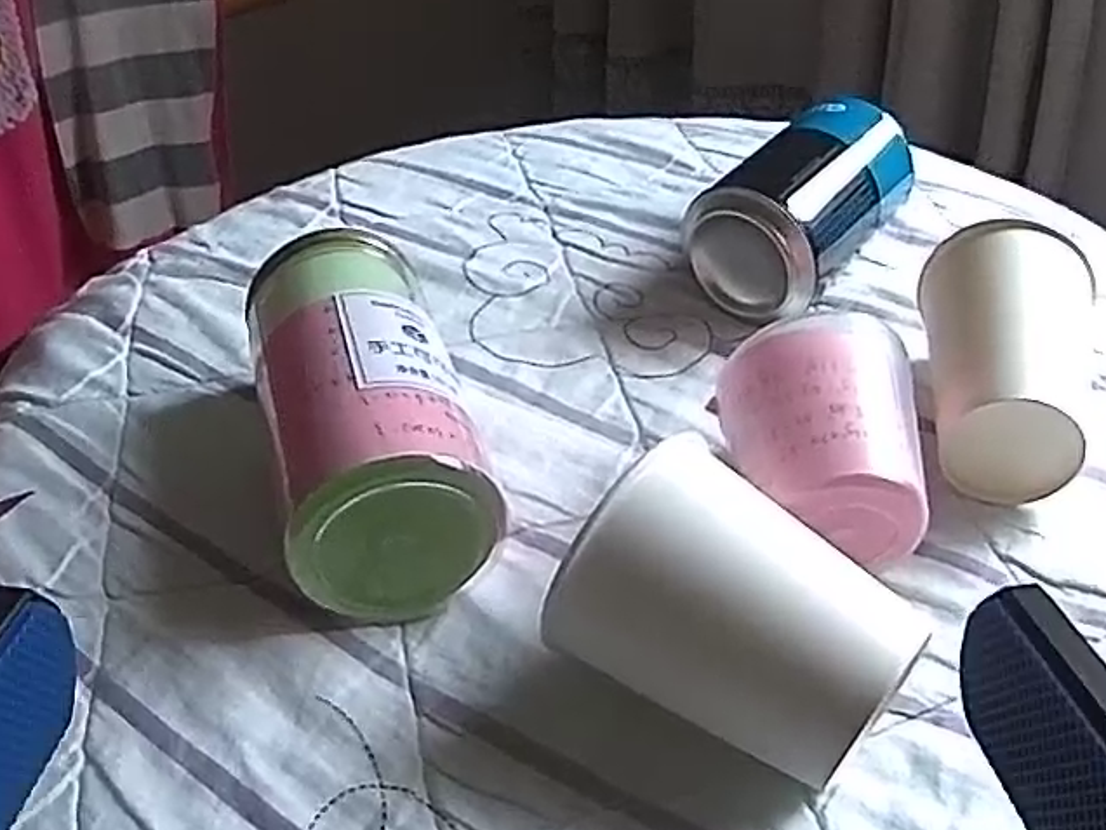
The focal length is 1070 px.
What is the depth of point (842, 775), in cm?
26.1
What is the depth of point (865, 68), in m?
1.045
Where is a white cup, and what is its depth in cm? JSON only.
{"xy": [1002, 291], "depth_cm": 35.3}
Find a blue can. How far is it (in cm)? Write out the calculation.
Position in the image: (799, 204)
Edges: (756, 151), (842, 258)
Size in the image = sqrt((842 - 756)^2 + (258 - 151)^2) = 137 px
True size: about 5.7 cm
Distance = focal length * true size / size in the image = 1070 * 5.7 / 137 = 44.5 cm
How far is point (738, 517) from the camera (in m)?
0.272
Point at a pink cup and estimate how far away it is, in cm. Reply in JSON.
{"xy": [818, 416], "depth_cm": 31.4}
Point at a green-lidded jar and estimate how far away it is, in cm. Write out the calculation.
Position in the image: (393, 510)
Edges: (271, 440), (463, 407)
Size in the image = sqrt((463 - 271)^2 + (440 - 407)^2) = 195 px
True size: about 5.9 cm
Distance = focal length * true size / size in the image = 1070 * 5.9 / 195 = 32.4 cm
